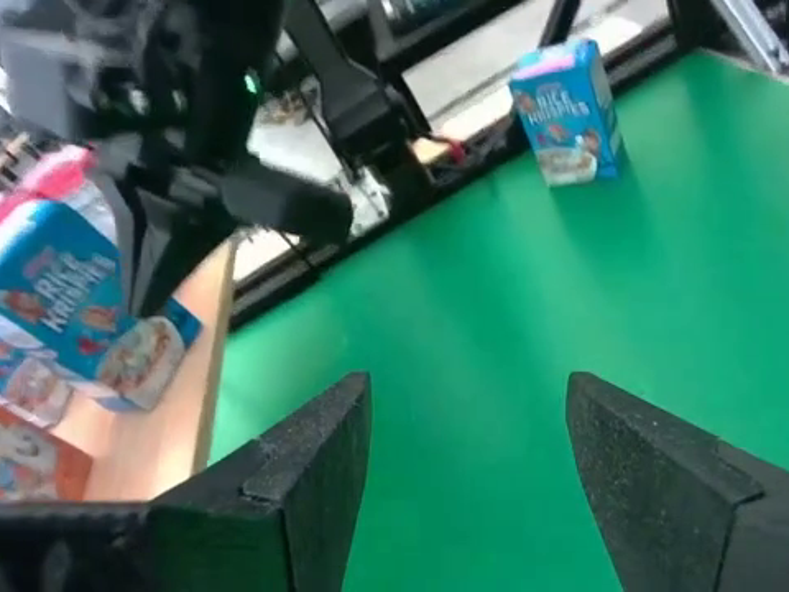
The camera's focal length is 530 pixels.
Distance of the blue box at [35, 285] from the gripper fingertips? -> approximately 294 mm
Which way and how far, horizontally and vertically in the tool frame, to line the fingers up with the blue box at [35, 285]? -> 227 mm to the left, 37 mm down
